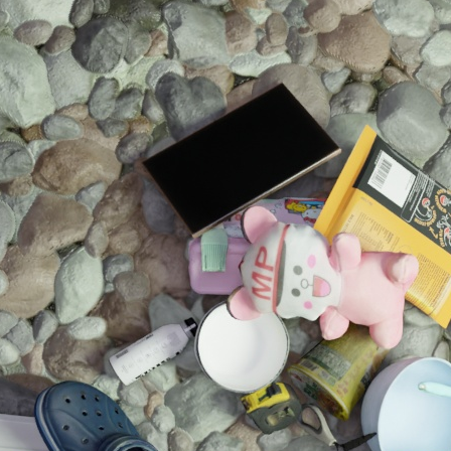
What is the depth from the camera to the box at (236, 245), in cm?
116.8
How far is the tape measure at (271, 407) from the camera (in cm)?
114.9
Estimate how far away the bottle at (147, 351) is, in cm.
114.8
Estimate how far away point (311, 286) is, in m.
1.037
